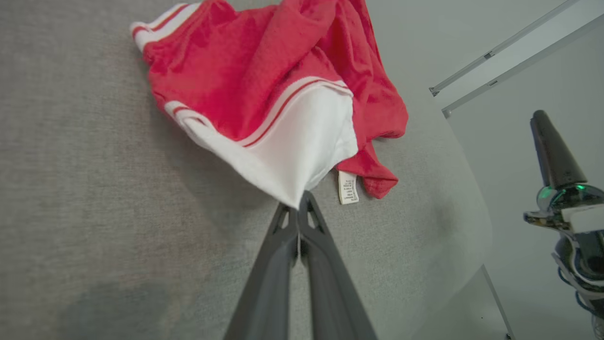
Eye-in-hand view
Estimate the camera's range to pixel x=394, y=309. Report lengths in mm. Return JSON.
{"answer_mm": 212}

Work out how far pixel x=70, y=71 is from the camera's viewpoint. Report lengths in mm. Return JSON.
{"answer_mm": 120}

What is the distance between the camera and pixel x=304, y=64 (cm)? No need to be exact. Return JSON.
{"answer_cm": 18}

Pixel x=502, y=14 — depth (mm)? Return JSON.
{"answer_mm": 867}

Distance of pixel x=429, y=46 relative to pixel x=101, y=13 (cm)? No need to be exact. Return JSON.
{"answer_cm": 111}

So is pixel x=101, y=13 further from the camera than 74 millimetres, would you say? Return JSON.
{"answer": true}

